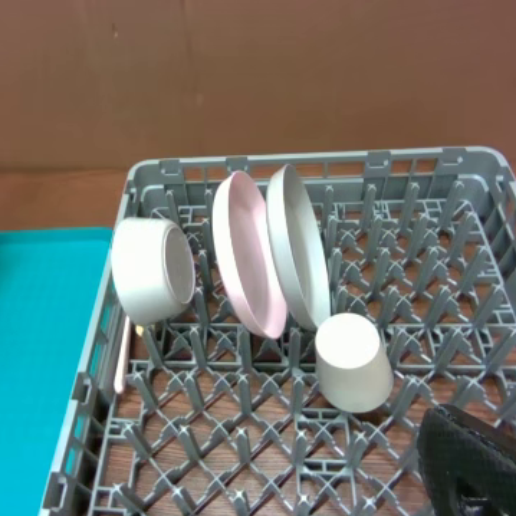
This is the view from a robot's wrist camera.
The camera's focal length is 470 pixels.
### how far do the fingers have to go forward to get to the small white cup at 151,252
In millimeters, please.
340mm

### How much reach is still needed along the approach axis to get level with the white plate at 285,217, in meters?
0.337m

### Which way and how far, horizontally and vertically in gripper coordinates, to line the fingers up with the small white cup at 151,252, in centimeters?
left: 4.9cm / down: 11.2cm

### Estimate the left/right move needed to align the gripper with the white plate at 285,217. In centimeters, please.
right: 7.7cm

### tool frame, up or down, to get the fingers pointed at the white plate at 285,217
down

